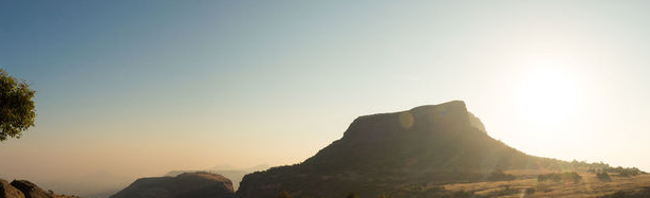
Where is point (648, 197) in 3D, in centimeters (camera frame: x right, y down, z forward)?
(3521, 1069, 4132)

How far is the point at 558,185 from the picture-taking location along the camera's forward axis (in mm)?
59939

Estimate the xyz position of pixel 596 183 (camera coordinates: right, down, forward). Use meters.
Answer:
(40.34, 12.55, 56.96)

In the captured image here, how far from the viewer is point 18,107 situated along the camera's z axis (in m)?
22.3

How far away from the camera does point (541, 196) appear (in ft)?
162

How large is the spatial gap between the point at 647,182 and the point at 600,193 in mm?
10145

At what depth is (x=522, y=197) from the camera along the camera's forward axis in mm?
50625

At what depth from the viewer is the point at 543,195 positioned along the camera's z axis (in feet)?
165

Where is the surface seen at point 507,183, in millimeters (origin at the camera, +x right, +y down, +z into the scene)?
(33237, 15347, 70711)

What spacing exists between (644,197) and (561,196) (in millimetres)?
8265

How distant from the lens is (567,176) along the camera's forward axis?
71.5 metres

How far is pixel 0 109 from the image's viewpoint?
22.2 meters

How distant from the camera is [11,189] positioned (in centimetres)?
1778

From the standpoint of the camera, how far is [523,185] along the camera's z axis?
6372cm
